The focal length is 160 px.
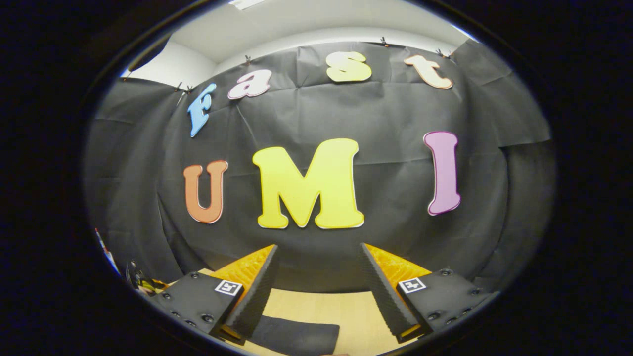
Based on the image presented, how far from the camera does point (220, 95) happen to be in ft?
1.884

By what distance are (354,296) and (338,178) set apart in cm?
52.8

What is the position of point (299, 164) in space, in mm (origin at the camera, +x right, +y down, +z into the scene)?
(-54, -62, 488)

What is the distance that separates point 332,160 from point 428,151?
0.326 metres

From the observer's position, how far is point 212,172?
55.1 centimetres

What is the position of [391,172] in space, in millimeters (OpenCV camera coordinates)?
(226, -34, 440)

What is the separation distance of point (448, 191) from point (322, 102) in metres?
0.575

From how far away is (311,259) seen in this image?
463 mm

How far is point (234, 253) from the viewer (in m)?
0.523

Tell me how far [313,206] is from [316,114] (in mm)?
352

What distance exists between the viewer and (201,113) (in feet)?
1.866

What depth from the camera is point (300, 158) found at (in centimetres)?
49.0

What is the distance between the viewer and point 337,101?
1.665ft

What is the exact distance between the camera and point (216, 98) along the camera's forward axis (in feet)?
1.881

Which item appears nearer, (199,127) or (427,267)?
(427,267)

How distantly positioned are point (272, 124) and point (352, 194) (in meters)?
0.388

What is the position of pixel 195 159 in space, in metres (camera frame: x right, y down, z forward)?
(-0.562, -0.117, 0.565)

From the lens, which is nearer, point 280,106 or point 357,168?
point 357,168

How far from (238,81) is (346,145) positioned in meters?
0.681

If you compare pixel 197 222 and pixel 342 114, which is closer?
pixel 342 114

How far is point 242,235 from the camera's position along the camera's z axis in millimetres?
516
